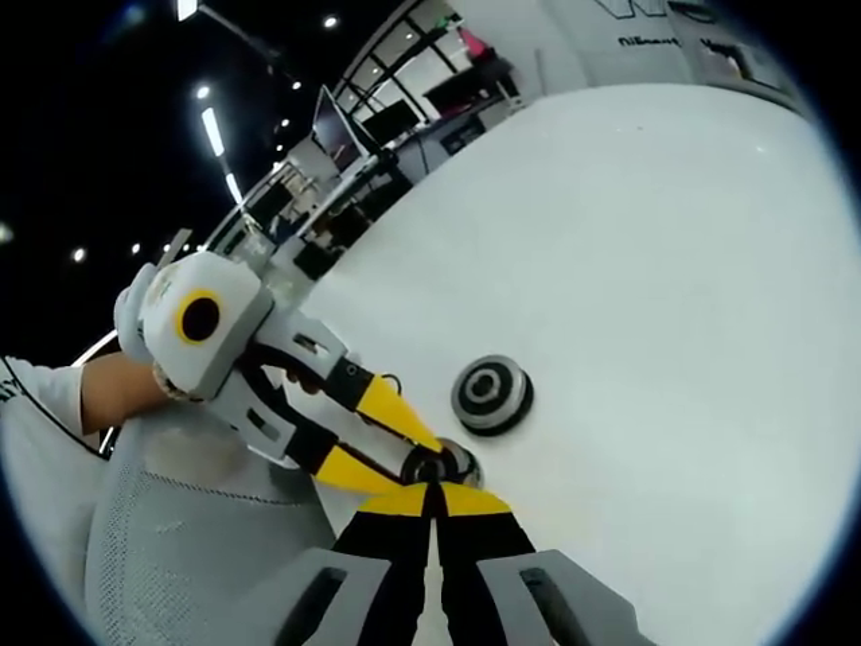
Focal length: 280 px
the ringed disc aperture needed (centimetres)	4.1
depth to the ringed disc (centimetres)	13.8
